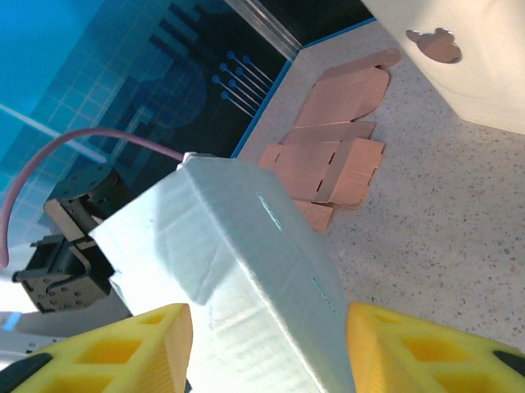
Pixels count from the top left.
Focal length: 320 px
Distance from the jaw tips to the cardboard near (217, 241) along the approach axis? (Unit: inches) The axial distance from the jaws to the cardboard near (217, 241) is 0.9 in.
Please report the up or down distance, in the wrist camera image, between the gripper's pointing line and the cardboard near (217, 241). (Unit: inches) From the hand camera's perspective, the cardboard near (217, 241) is offset from the gripper centerline by 0.4 in up.
Could you tell me how far to the left or right the cardboard near (217, 241) is from the fingers? (Unit: inches) Measured left/right from the fingertips, the cardboard near (217, 241) sits 0.7 in left.
